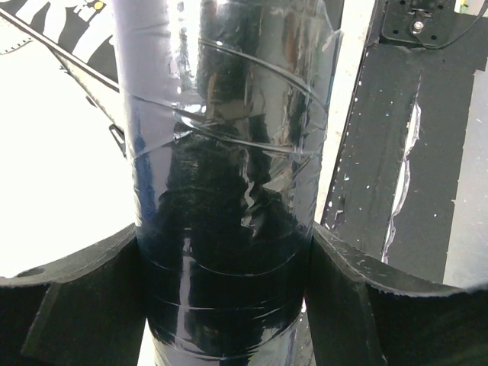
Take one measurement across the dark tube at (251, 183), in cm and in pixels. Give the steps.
Real size ~ 5.8 cm
Opposite edges: (134, 183), (317, 183)
Apparent size = 317 - 134 = 183 px
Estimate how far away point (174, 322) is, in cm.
9.8
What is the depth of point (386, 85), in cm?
32.6
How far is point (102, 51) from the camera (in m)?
0.359
